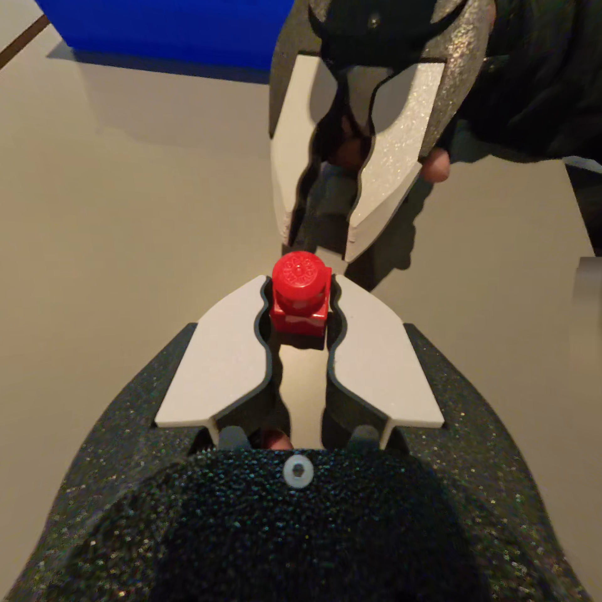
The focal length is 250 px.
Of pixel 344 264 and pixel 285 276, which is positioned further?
pixel 344 264

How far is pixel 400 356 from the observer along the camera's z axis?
8.1cm

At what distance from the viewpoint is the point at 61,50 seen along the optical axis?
11.31 inches

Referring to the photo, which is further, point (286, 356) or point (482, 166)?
point (482, 166)

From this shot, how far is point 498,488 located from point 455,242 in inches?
7.35

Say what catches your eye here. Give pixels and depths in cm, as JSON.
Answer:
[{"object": "beige tabletop", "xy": [130, 195], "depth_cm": 21.0}, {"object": "blue bin", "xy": [163, 29], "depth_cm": 26.1}, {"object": "single red mega block", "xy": [298, 299], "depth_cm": 11.7}]

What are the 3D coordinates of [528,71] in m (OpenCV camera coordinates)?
(0.164, -0.166, 0.182)

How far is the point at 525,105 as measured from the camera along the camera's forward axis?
0.665 ft

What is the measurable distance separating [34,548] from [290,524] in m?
0.17

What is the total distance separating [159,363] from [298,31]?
16.5 cm

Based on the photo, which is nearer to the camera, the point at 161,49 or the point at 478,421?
the point at 478,421

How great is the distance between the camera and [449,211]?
0.21m

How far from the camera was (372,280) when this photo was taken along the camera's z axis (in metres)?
0.18

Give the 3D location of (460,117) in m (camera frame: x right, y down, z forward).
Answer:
(0.154, -0.177, 0.244)

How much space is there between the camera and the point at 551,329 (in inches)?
6.75

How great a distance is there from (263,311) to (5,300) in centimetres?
20.1

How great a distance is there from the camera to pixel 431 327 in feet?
0.56

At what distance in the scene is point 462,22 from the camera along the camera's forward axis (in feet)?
0.35
